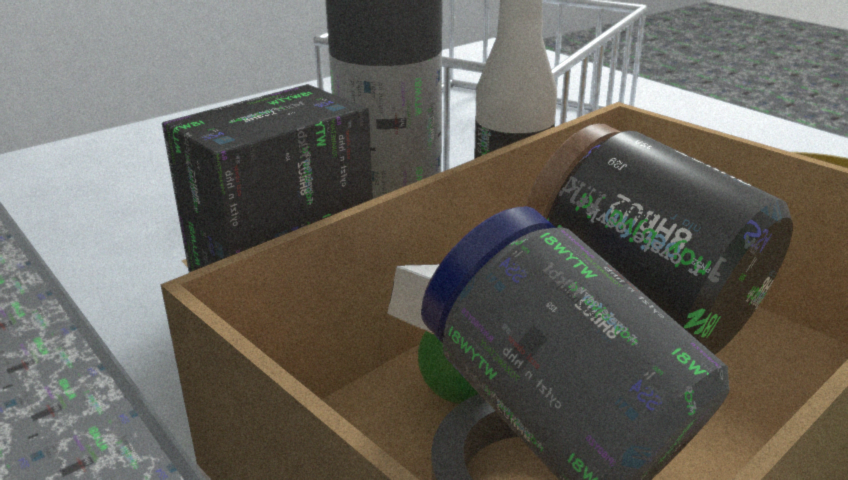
Query: Is point 287,250 nearer than 30 in to the camera or not? Return a boolean.
Result: True
Query: Depth reading at the jar at pixel 570,350? Report lengths in inches.
Result: 10.9 in
Query: Estimate the camera's range to point 59,77. Report lengths in inches.
Result: 119.0 in
Query: How far do you reckon the jar at pixel 570,350 is from point 697,443? Report lengths in inches.
Result: 8.5 in
Query: is point 595,273 behind point 697,443 depth-wise
Return a boolean.
Result: False
Query: Depth to point 808,26, please. Report lengths in inches.
Result: 184.6 in
